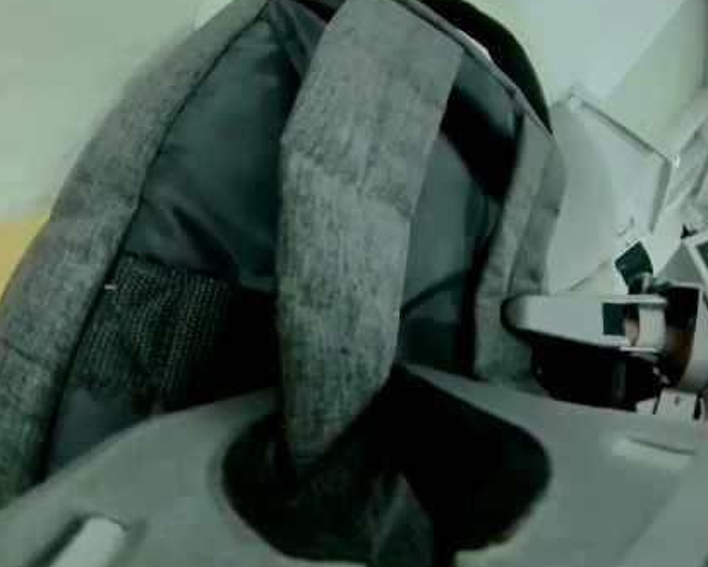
Prompt: Can you tell how far the spot at (518, 319) is from the camera? Answer in cm. Digits only.
Response: 14.5

Prompt: Estimate the distance from the camera to the spot at (539, 328). Answer in cm. Digits only.
Response: 13.1

Prompt: How far is the spot at (583, 69) from where the picture was taken? Answer in cm. Digits only.
Response: 58.2

Prompt: distance the spot at (539, 328) and the spot at (518, 319)
Answer in cm. Digits only.
Response: 1.5

Prompt: please estimate depth for the spot at (540, 55)
Answer in cm. Digits only.
Response: 54.7

